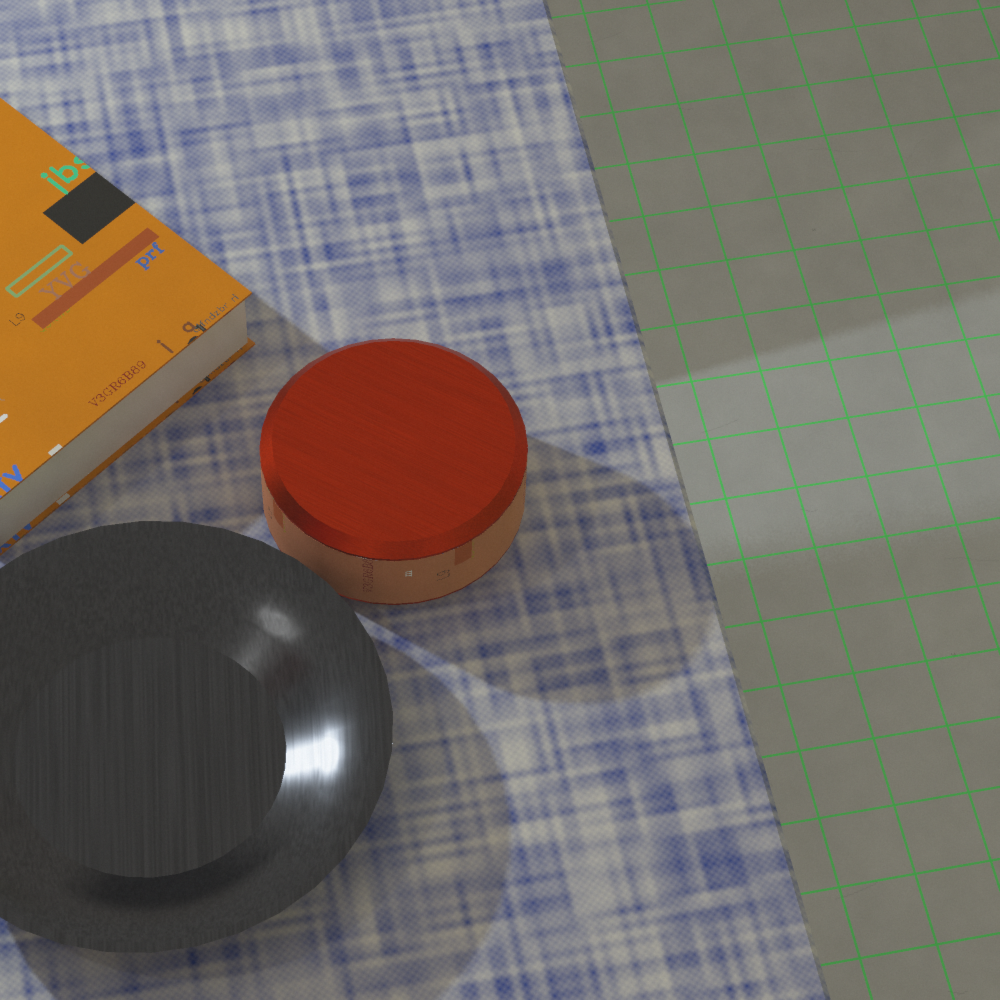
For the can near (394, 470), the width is 83 mm.
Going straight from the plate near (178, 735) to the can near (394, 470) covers 107 mm.
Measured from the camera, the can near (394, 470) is 988 mm away.
